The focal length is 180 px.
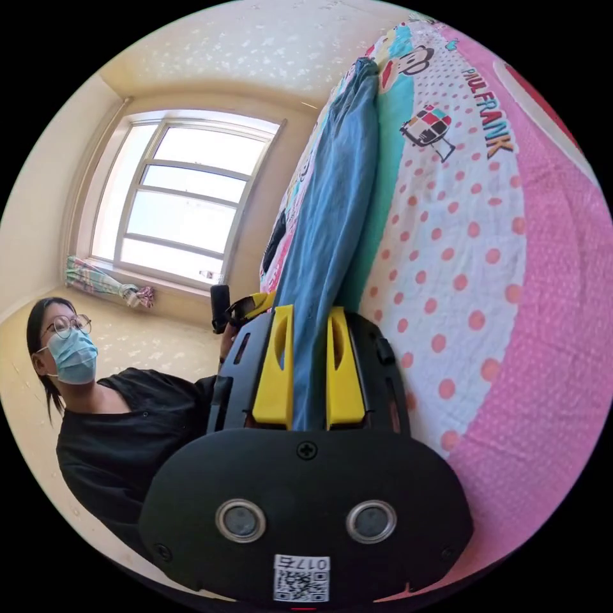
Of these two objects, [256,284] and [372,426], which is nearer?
[372,426]

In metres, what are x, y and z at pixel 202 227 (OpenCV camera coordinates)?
(-1.004, -0.815, 1.418)

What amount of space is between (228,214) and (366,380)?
184.7 centimetres

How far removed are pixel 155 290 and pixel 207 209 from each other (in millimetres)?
905

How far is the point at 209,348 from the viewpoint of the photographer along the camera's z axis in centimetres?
129.3

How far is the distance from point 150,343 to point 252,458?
1.52 metres

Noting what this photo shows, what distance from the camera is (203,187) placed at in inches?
50.20

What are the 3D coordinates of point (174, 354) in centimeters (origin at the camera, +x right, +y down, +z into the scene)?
(-95.9, 29.9, 105.4)

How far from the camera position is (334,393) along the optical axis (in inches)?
2.59

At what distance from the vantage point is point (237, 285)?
1.52 meters

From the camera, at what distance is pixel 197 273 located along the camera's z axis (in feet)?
4.99

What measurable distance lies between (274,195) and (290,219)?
962mm

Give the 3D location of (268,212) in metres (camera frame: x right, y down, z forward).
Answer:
(-0.325, -0.827, 1.333)

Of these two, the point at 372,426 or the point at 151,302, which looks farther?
the point at 151,302

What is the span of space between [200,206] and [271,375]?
1.92m

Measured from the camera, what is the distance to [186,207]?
1309mm

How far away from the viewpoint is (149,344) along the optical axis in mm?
1009

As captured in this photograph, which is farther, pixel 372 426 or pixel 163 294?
pixel 163 294

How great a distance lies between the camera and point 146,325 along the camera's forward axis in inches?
45.84

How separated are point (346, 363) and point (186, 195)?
1994mm

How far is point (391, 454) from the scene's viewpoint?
0.04 meters
